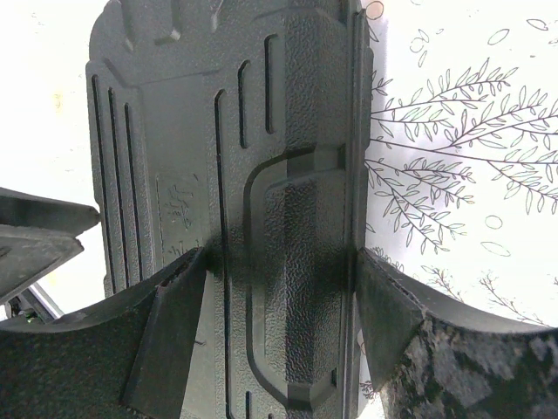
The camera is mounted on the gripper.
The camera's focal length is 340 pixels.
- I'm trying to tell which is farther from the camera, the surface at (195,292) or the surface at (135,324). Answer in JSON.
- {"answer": "surface at (195,292)"}
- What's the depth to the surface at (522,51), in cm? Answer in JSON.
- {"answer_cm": 12.5}
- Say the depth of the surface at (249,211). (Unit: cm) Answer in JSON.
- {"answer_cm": 12.2}
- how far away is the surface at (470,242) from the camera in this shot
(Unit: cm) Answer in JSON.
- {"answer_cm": 14.5}
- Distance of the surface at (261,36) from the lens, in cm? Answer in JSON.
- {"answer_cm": 10.5}
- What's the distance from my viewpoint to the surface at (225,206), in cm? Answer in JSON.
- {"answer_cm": 13.1}
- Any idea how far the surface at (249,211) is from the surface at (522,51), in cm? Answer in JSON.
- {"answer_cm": 11.7}
